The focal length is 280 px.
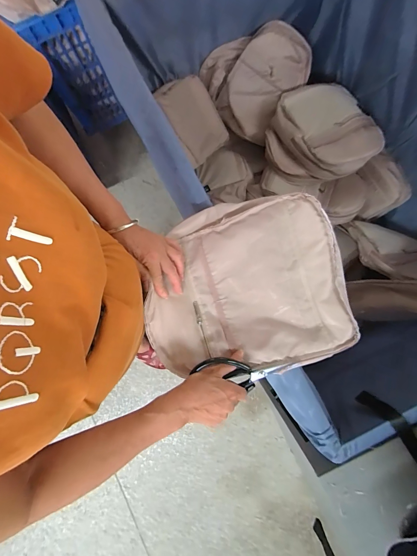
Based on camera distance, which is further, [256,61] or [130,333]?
[256,61]

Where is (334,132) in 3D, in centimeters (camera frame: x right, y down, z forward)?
(44.7, -51.4, 97.8)

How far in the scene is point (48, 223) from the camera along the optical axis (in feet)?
0.752

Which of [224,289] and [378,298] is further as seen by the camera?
[378,298]

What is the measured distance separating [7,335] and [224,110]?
3.867ft

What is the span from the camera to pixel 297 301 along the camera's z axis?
490 mm

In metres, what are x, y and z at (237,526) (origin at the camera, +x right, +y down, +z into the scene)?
(0.121, 1.020, 1.136)

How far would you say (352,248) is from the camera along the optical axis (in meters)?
1.104

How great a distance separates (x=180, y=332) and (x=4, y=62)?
39.7 cm

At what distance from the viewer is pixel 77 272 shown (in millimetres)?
260

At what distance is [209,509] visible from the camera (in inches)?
45.36

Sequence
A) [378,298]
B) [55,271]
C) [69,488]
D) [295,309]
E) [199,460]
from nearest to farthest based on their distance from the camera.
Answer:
[55,271] → [69,488] → [295,309] → [378,298] → [199,460]

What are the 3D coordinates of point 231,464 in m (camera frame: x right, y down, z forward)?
(0.098, 0.792, 1.173)

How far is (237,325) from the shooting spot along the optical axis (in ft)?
1.627

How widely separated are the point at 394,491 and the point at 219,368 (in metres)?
0.399

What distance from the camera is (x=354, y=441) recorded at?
0.504 m

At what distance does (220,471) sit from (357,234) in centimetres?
111.1

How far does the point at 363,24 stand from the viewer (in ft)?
3.015

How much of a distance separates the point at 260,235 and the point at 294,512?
1.245 meters

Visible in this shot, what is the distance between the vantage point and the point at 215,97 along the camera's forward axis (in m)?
1.096

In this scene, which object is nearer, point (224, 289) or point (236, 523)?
point (224, 289)

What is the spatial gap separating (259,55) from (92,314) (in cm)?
110.3

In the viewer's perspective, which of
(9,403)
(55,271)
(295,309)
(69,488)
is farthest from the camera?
(295,309)
